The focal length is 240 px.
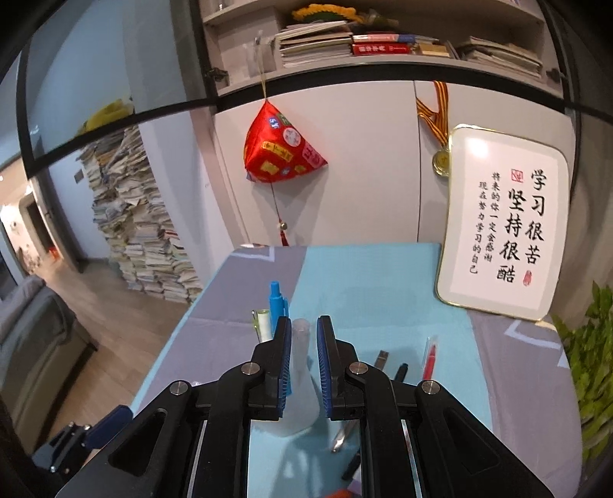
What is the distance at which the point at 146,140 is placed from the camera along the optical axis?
0.538 meters

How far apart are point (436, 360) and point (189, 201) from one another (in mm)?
716

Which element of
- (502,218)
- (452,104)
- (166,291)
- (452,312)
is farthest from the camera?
(166,291)

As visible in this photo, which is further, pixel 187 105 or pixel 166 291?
pixel 166 291

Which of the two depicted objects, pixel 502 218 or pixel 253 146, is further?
pixel 253 146

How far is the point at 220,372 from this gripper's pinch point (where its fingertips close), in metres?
0.197

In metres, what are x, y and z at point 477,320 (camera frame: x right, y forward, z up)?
(0.226, 0.243, -0.077)

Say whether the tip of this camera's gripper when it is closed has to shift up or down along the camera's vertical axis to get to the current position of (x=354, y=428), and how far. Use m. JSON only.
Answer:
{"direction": "down", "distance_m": 0.125}

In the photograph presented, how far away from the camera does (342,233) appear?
2.148 feet

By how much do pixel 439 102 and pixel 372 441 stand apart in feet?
1.920

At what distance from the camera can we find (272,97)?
18.25 inches

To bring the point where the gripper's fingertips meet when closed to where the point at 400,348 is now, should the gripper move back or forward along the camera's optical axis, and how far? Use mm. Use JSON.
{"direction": "forward", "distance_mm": 117}

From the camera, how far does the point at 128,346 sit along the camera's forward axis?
96.7cm

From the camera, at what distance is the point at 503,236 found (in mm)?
219

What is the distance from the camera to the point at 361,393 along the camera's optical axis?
0.231ft

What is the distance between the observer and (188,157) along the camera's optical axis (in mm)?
547

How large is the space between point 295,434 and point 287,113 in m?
0.602

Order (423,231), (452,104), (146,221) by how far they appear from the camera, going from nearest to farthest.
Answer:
(452,104) → (423,231) → (146,221)

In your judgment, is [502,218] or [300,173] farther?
[300,173]

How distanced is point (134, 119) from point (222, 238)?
45.0 centimetres

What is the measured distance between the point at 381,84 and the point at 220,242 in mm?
632

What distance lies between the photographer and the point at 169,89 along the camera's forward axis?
417 mm

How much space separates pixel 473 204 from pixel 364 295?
7.73 inches

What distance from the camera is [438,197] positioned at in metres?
0.513

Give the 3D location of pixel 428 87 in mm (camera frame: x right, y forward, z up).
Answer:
(273, 361, 384)

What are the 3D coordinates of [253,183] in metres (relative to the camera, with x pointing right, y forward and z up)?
(-0.144, 0.626, 0.220)

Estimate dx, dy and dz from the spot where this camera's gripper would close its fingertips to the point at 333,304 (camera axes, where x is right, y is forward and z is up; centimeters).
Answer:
(4.0, 19.4, -2.3)
